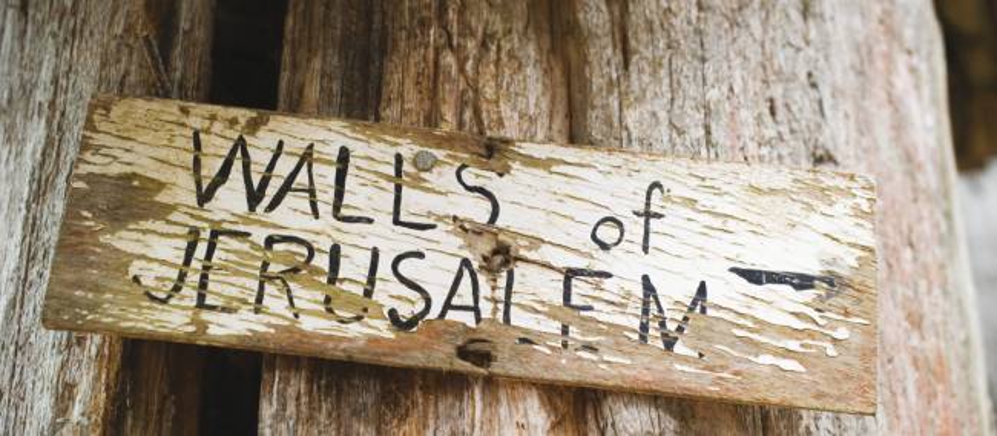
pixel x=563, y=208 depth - 59.1 cm
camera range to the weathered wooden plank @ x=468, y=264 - 58.1 cm
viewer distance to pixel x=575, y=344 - 57.8 cm
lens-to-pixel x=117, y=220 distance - 57.4 cm
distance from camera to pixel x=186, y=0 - 65.3 cm
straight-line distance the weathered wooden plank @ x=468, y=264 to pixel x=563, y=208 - 6.1 cm
